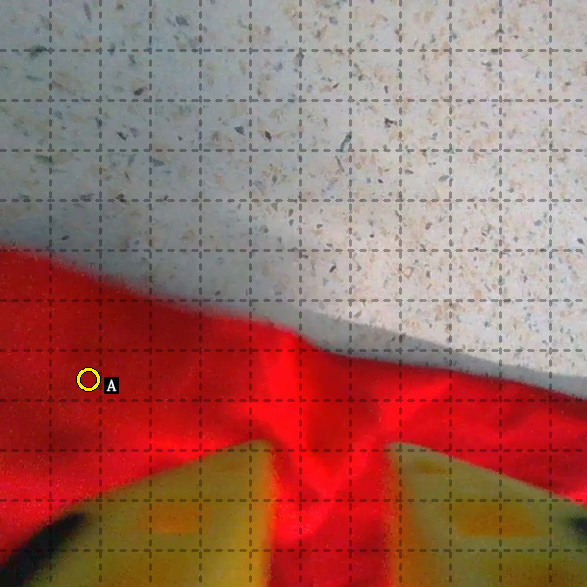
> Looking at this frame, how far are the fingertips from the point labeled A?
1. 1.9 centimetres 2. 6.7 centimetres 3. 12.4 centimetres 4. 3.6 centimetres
2.
